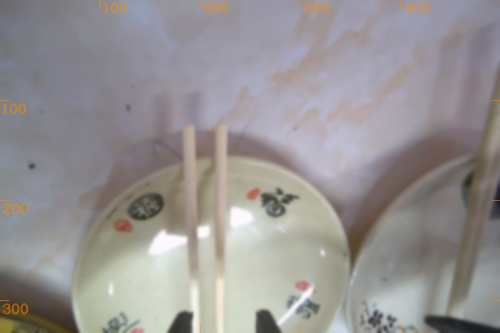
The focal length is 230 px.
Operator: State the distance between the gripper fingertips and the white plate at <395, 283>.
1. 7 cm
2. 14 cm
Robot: 2.
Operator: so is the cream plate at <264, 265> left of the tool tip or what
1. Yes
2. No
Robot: 2.
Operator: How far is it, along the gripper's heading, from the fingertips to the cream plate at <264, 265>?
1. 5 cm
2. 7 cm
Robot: 1.
